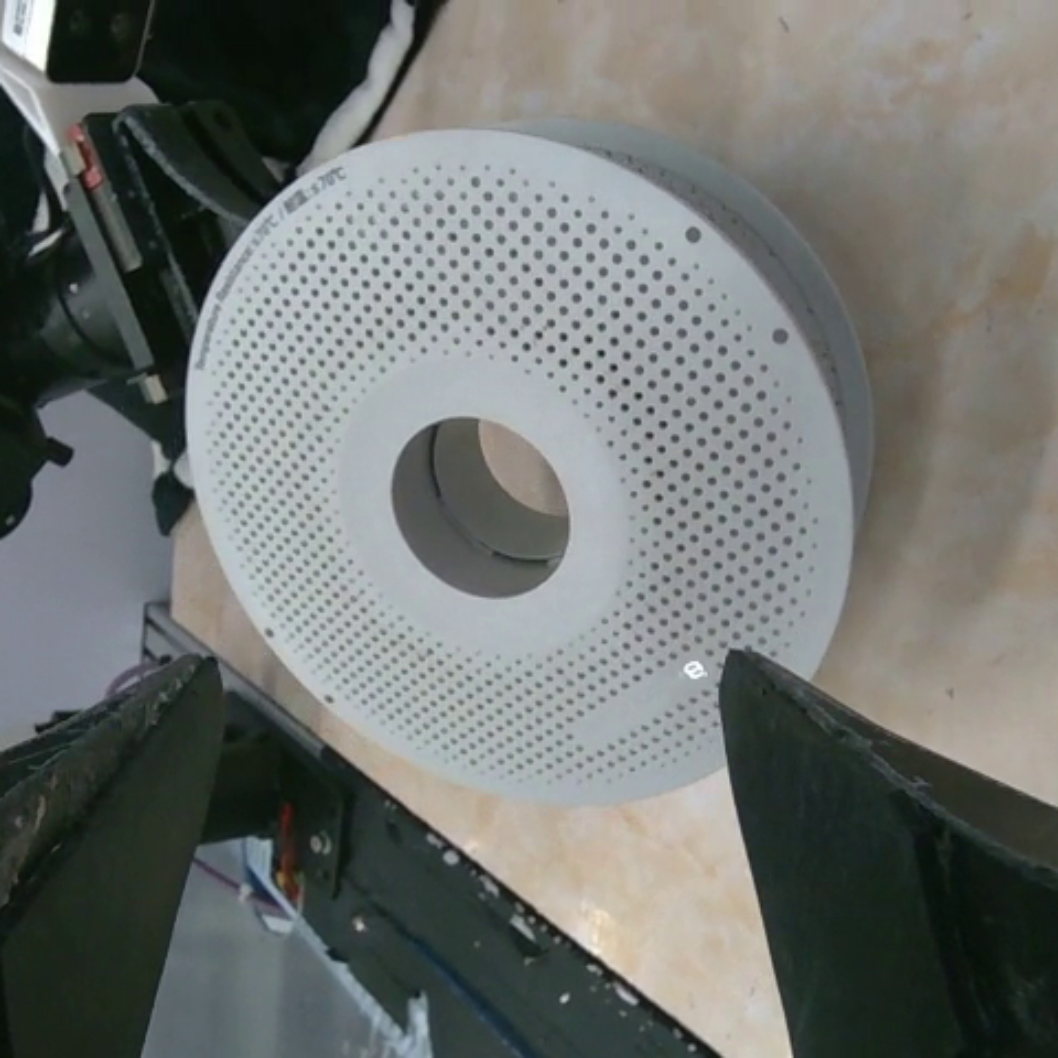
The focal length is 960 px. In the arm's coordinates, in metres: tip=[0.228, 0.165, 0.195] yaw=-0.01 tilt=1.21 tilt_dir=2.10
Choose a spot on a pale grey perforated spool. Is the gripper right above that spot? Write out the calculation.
Pale grey perforated spool: at (525, 281)
Where the gripper would land: (1020, 641)
Error right in the image ≈ -0.054 m
Error up in the image ≈ 0.087 m
Image right, in the arm's axes = (cos(yaw), sin(yaw)) = (cos(-0.01), sin(-0.01)) = (1.000, -0.010)
Image up, in the arm's axes = (-sin(yaw), cos(yaw)) = (0.010, 1.000)
Move = error right * image right + error up * image up = -0.054 * (1.000, -0.010) + 0.087 * (0.010, 1.000) = (-0.053, 0.088) m
Target = tip + move = (0.228, 0.165) + (-0.053, 0.088) = (0.175, 0.253) m
Length of the move = sqrt((-0.053)^2 + 0.088^2) = 0.103 m
Lined up (within 0.02 m)? 0.103 >= 0.02, so no
